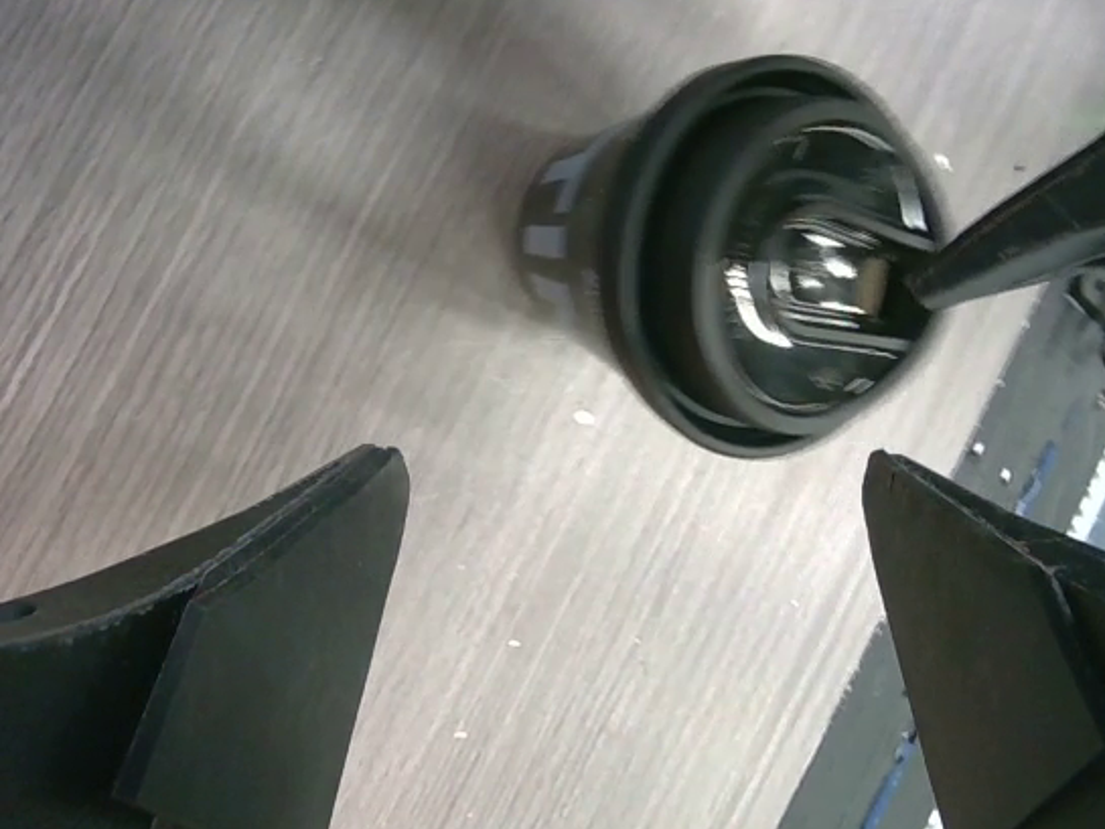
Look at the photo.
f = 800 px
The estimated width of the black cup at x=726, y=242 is 8 centimeters.
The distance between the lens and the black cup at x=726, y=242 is 15 centimeters.
